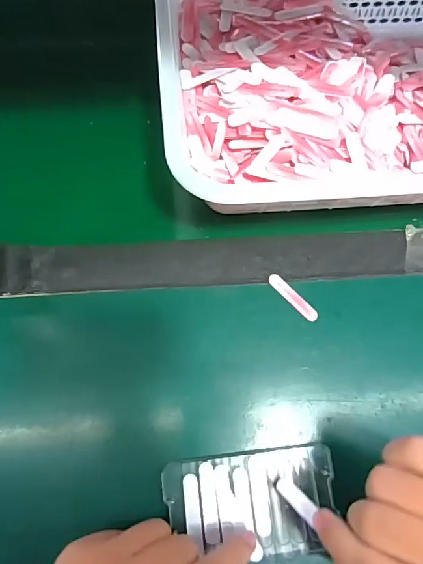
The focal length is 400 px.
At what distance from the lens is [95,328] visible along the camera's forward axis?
32.2cm

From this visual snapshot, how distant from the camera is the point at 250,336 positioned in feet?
1.08

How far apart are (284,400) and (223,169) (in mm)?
189

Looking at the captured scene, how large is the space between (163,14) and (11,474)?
1.243 ft

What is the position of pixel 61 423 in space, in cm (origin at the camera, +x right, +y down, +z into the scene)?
(-11.4, 10.7, 30.5)

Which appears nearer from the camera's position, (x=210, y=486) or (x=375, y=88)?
(x=210, y=486)

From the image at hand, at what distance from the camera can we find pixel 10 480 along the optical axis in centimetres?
29.0

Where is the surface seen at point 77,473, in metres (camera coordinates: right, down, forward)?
(-0.097, 0.139, 0.292)

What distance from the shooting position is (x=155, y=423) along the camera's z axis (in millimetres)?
309

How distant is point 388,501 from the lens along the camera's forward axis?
0.21 meters

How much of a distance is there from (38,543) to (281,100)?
373mm

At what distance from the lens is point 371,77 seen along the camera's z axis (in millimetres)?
342

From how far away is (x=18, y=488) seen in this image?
288 millimetres

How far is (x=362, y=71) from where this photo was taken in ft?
1.12

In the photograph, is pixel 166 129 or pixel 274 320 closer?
pixel 166 129

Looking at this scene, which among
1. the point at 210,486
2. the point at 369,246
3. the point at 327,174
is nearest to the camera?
the point at 210,486

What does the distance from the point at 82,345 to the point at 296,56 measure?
30.2cm

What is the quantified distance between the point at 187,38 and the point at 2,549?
430 millimetres

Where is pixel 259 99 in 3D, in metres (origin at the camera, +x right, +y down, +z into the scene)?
(0.040, -0.151, 0.334)

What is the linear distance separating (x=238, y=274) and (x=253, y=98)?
0.483ft

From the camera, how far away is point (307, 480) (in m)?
0.29

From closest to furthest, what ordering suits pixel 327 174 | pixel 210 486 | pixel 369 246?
pixel 210 486 → pixel 327 174 → pixel 369 246
